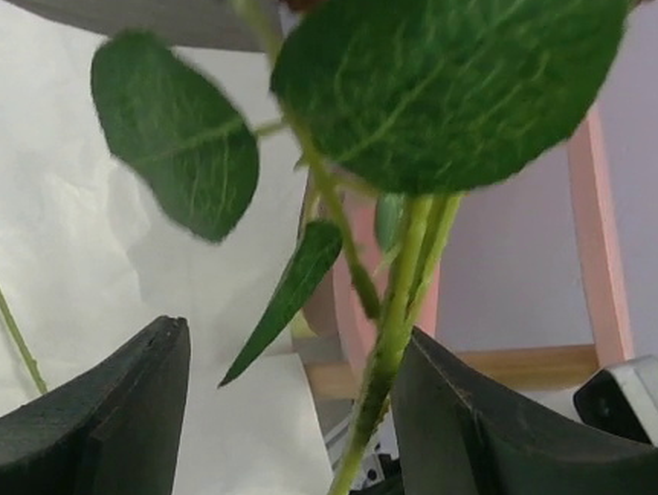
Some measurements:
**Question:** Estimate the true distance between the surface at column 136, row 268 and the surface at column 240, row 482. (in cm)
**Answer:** 19 centimeters.

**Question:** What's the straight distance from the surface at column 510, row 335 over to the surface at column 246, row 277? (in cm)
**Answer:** 43 centimeters.

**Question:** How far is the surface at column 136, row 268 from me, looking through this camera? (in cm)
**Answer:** 50 centimeters.

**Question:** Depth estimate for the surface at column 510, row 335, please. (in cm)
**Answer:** 78 centimeters.

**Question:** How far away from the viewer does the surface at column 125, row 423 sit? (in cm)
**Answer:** 9 centimeters.

